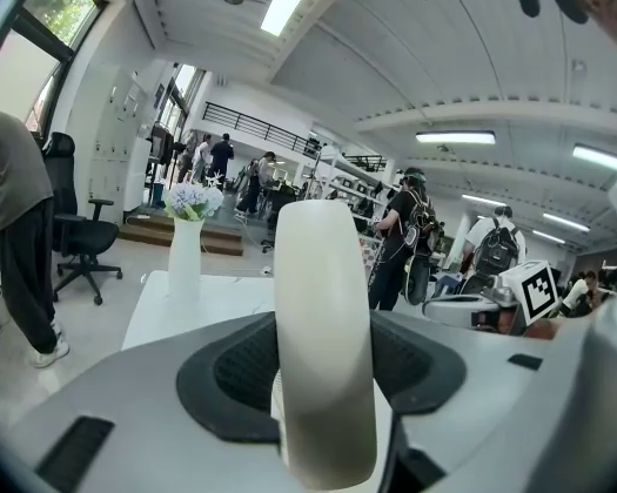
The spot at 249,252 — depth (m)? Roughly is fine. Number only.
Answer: 2.77
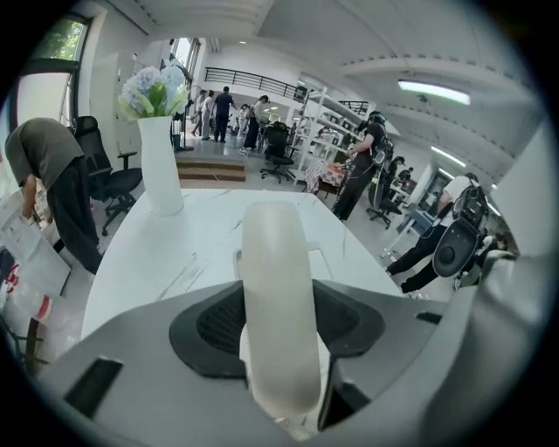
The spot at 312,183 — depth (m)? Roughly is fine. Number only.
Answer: 2.00
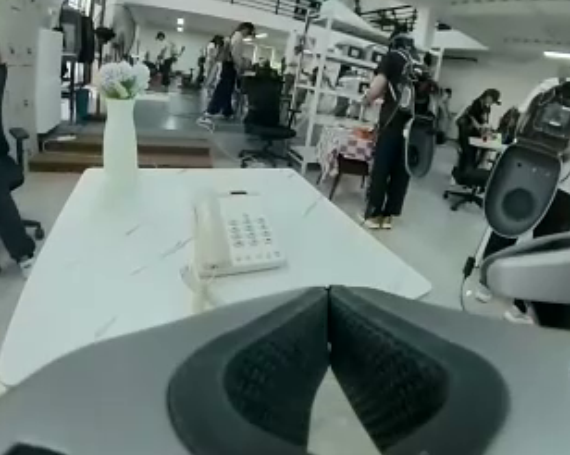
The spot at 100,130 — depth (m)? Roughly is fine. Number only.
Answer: 2.77
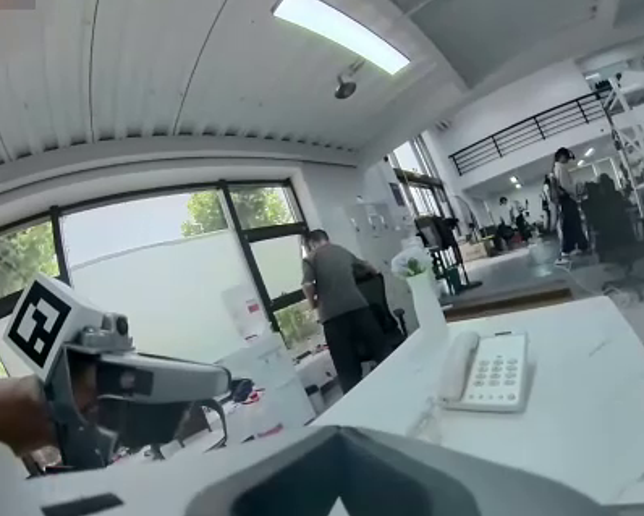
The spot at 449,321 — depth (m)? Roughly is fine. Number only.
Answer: 2.76
